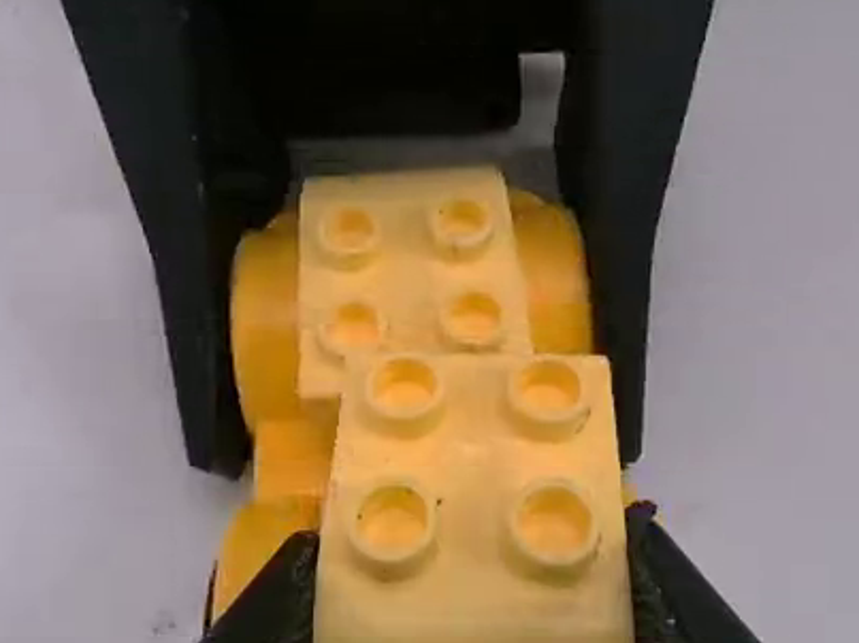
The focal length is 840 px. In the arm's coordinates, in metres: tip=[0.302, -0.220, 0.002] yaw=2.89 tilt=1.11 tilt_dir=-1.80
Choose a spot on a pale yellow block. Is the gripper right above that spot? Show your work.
Pale yellow block: at (410, 267)
Going straight down, the gripper lands at: (472, 571)
Offset right in the picture ~ -0.009 m
Offset up in the picture ~ 0.042 m
Picture right, in the arm's axes = (cos(yaw), sin(yaw)) = (cos(2.89), sin(2.89)) = (-0.969, 0.249)
Picture up, in the arm's axes = (-sin(yaw), cos(yaw)) = (-0.249, -0.969)
Move = offset right * picture right + offset up * picture up = -0.009 * (-0.969, 0.249) + 0.042 * (-0.249, -0.969) = (-0.002, -0.043) m
New position = tip + move = (0.302, -0.220) + (-0.002, -0.043) = (0.300, -0.263) m
Distance to move = sqrt((-0.002)**2 + (-0.043)**2) = 0.043 m
Lined up (within 0.02 m)? 0.043 >= 0.02, so no
